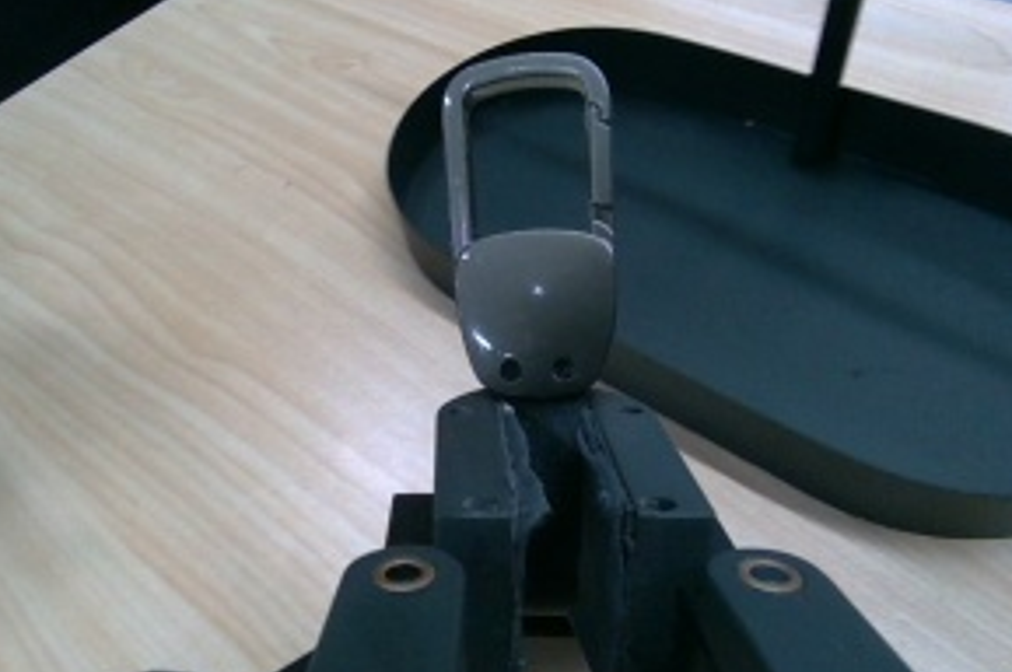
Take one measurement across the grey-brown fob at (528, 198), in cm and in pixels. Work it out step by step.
Physical size: about 3.6 cm
Endpoints: (525, 54), (534, 397)
Size in the image = sqrt((534 - 525)^2 + (397 - 54)^2) = 343 px
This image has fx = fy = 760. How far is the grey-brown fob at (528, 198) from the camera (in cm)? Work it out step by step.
Depth = focal length * physical size / size in the image = 760 * 3.6 / 343 = 8.0 cm
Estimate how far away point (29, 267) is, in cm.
35.5
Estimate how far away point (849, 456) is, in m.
0.215
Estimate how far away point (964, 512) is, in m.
0.213
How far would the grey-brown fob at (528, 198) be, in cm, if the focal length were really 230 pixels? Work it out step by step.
Depth = focal length * physical size / size in the image = 230 * 3.6 / 343 = 2.4 cm
